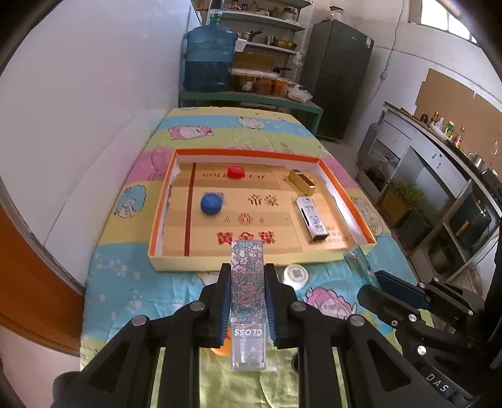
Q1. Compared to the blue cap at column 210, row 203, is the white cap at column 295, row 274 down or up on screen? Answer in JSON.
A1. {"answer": "down"}

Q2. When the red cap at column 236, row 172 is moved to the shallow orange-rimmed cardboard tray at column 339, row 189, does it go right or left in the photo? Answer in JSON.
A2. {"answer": "right"}

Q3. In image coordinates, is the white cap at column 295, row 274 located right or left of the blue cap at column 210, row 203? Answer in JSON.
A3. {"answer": "right"}

